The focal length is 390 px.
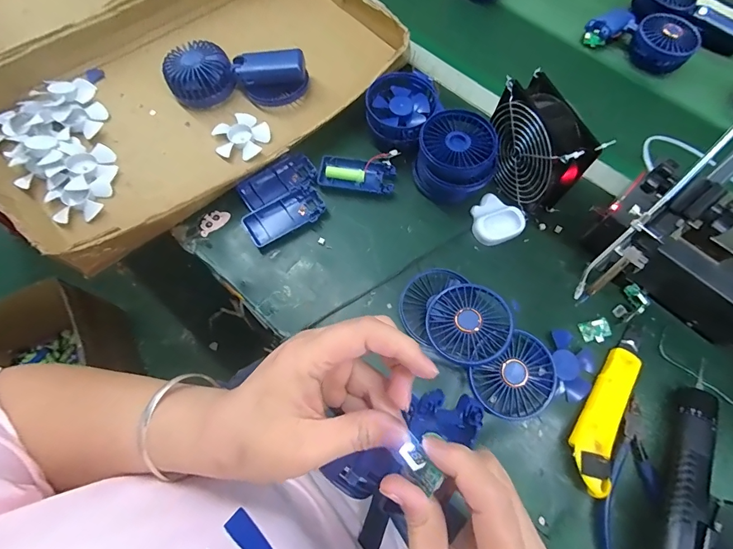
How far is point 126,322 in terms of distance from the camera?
1258 mm

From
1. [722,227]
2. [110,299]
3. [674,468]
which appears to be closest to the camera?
[722,227]

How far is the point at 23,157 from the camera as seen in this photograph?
18.53 inches

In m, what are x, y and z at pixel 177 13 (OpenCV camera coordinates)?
(-0.276, -0.387, 0.568)

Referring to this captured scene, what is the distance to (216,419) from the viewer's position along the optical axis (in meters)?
0.221

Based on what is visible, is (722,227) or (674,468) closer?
(722,227)

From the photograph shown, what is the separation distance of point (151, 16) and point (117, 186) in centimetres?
27.2

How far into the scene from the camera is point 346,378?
0.771 feet

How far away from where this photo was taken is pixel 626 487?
0.363m

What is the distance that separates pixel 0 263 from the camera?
127.0 centimetres

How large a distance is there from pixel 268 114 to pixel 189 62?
0.114m

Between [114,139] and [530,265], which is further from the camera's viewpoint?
[114,139]

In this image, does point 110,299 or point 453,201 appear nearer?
point 453,201

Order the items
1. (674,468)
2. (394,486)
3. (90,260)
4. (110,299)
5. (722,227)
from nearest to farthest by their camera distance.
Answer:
(394,486)
(722,227)
(674,468)
(90,260)
(110,299)

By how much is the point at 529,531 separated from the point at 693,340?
361mm

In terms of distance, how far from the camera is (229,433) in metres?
0.211

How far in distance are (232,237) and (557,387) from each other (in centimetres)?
39.4

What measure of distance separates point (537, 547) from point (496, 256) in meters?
0.316

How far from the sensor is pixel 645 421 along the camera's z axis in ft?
1.244

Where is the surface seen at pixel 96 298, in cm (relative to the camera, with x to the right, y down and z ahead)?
(-80.1, 6.8, 119.5)

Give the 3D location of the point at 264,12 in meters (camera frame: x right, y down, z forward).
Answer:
(-0.167, -0.434, 0.631)

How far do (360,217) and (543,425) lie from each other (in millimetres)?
302

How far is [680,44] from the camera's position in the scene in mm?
531
